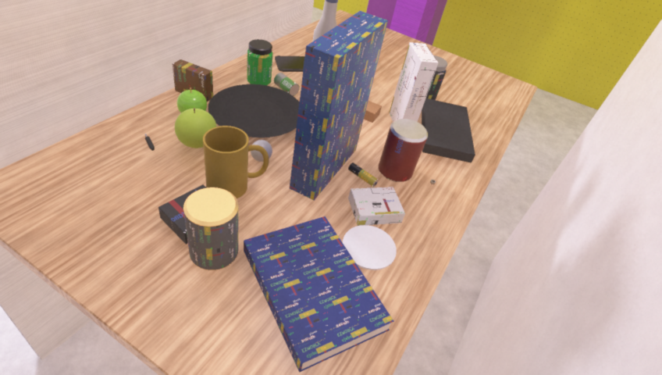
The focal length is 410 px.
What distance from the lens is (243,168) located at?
2.314 feet

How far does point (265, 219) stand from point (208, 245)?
5.91 inches

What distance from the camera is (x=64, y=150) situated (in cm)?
76.2

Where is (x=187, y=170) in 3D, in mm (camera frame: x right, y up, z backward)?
(-268, 31, -774)

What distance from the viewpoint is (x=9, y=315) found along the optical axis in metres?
1.015

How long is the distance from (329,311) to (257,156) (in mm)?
349

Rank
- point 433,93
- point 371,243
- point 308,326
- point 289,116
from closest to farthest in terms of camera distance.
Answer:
point 308,326, point 371,243, point 289,116, point 433,93

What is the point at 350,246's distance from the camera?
0.697 m

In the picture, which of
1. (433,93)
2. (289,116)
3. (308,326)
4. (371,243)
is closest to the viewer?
(308,326)

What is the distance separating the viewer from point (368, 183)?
81.9 cm

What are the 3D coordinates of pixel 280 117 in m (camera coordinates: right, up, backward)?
(-0.114, 0.158, -0.937)

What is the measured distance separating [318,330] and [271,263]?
0.411 ft

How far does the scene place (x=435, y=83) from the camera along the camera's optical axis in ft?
3.406

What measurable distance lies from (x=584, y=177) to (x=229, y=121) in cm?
81.8

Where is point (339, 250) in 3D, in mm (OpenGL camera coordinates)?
(14, -100, -659)

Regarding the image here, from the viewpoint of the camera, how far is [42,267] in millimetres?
588

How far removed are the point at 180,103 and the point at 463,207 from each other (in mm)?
612

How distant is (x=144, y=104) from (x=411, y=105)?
0.586 metres

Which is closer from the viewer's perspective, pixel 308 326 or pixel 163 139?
pixel 308 326

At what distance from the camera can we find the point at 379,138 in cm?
94.4

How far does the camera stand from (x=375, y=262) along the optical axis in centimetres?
68.1

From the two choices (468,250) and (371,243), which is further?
(468,250)

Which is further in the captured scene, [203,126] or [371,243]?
[203,126]
